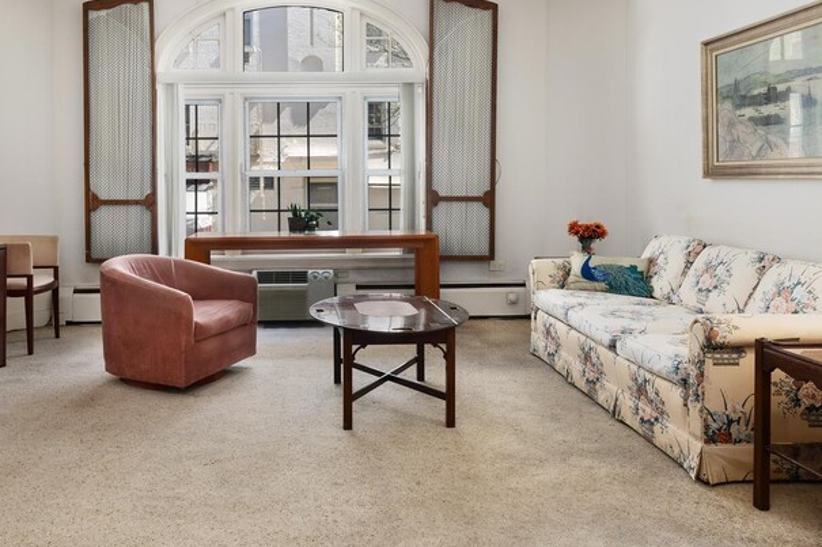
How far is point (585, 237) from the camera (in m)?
5.051
